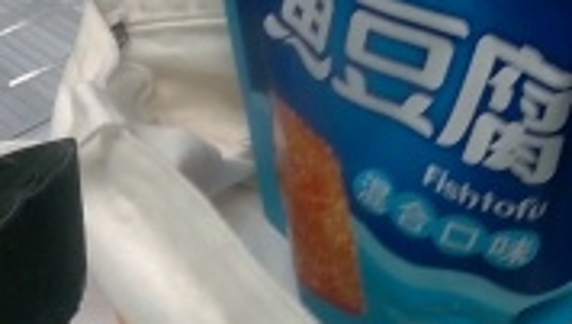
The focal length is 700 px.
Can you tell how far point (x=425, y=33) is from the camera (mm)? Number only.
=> 192
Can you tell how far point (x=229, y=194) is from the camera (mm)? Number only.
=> 354
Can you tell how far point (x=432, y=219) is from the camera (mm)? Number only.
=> 210
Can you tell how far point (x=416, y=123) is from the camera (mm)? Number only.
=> 203
